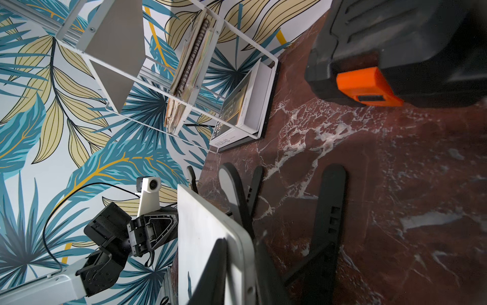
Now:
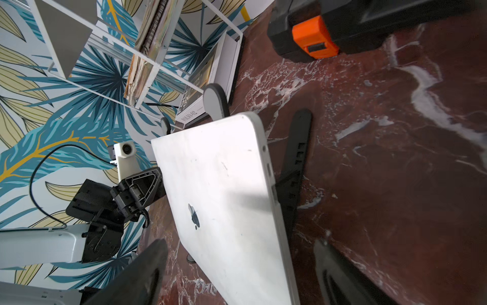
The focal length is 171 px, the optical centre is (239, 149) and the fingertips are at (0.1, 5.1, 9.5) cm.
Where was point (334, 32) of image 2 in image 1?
[399, 89]
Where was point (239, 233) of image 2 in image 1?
out of view
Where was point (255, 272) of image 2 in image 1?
out of view
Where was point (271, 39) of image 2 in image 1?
[309, 83]
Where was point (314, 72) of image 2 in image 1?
[367, 120]
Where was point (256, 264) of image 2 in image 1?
out of view
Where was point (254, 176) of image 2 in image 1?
out of view
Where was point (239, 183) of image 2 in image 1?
out of view
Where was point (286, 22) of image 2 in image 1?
[328, 70]
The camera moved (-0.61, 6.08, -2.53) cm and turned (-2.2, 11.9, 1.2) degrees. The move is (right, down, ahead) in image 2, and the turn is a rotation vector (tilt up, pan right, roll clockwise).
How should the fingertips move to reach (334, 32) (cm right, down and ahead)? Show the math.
In image 1: (399, 89)
Lens distortion: small, but non-square pixels can throw off triangulation
Depth by eye ≈ 17.5 cm
Right of the camera ≈ 9.8 cm
Down from the camera ≈ -11.2 cm
From the fingertips = (right, down, depth) - fingertips = (9.8, -11.2, 17.5) - (0.1, 5.1, 9.5) = (9.7, -16.3, 8.0) cm
If I closed now, would that point be between the fingertips? no
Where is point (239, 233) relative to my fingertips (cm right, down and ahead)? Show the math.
In image 1: out of view, so can't triangulate
Depth by eye ≈ 14.1 cm
Right of the camera ≈ 0.0 cm
Down from the camera ≈ 6.4 cm
From the fingertips = (right, down, depth) - fingertips = (0.0, 6.4, 14.1) - (0.1, 5.1, 9.5) = (-0.1, 1.3, 4.6) cm
If I closed now, would that point be between the fingertips? no
